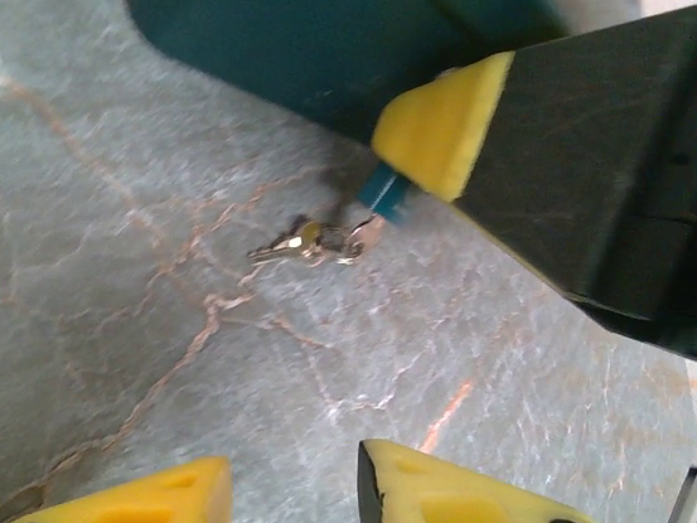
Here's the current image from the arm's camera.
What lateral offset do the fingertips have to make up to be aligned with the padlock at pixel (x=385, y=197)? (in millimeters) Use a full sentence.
The off-center distance of the padlock at pixel (x=385, y=197) from the gripper centerline is 26 mm right.
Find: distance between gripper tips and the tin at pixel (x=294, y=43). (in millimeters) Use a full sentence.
The gap from the gripper tips to the tin at pixel (x=294, y=43) is around 98 mm.
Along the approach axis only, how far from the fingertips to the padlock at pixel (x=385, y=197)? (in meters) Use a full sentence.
The remaining forward travel before the fingers are even with the padlock at pixel (x=385, y=197) is 0.07 m.
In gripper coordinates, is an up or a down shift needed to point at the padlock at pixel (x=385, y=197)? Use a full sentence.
For pointing at the padlock at pixel (x=385, y=197), the required vertical shift in gripper coordinates is up.
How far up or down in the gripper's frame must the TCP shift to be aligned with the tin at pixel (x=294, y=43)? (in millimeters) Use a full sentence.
The gripper's vertical error to the tin at pixel (x=294, y=43), expressed in its own frame, is 72 mm up.
